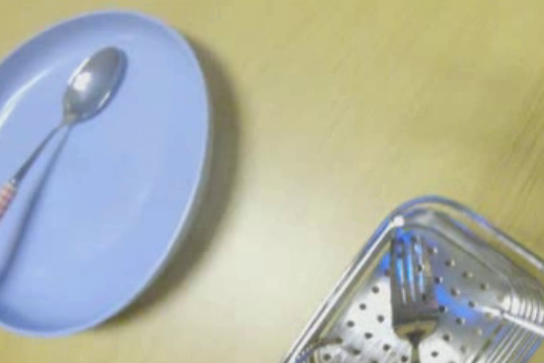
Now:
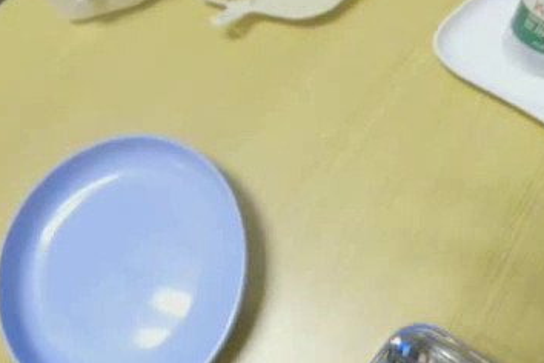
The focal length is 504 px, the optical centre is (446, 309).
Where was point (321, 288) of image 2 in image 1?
[306, 167]
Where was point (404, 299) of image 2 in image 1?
[411, 178]
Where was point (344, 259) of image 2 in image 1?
[336, 131]
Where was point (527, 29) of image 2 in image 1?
out of view
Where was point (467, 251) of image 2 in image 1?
[491, 123]
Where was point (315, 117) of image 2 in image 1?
out of view
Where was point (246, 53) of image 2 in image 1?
out of view
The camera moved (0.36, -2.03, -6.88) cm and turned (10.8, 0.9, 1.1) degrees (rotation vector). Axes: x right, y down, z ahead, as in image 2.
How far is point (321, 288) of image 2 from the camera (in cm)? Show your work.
Same point in image 1: (306, 167)
Lens distortion: too large to triangulate
Estimated depth ≈ 33.2 cm
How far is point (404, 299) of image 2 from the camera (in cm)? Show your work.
Same point in image 1: (411, 178)
Lens distortion: too large to triangulate
Estimated depth ≈ 33.6 cm
